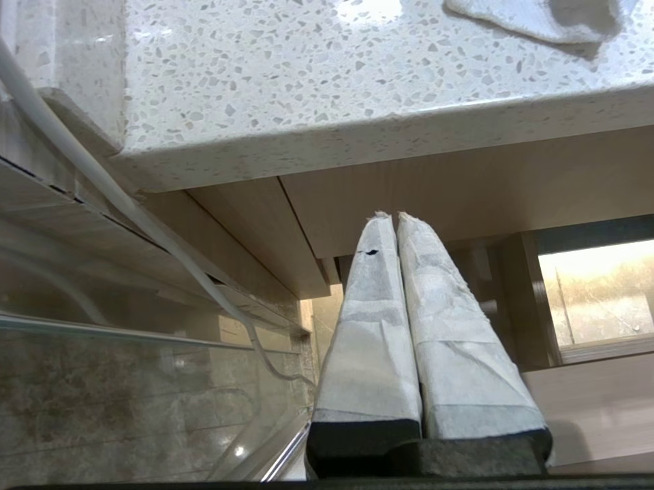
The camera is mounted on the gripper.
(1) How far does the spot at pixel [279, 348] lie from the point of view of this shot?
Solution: about 65.3 cm
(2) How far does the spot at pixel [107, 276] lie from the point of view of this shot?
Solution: about 23.0 cm
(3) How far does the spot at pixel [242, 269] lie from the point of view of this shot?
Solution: about 39.2 cm
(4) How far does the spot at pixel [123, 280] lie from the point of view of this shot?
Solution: about 24.4 cm
